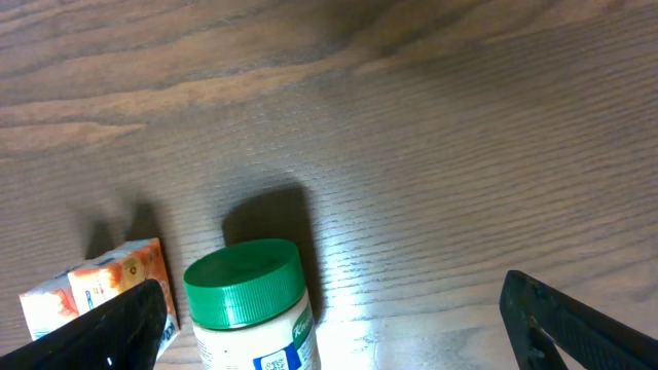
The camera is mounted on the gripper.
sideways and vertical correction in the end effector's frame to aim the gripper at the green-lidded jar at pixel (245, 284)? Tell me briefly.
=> You'd move 39 mm to the left and 38 mm down.
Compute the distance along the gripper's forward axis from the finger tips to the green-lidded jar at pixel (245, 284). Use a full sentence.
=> Only counting the approach direction, the green-lidded jar at pixel (245, 284) is forward of the fingertip plane by 52 mm.
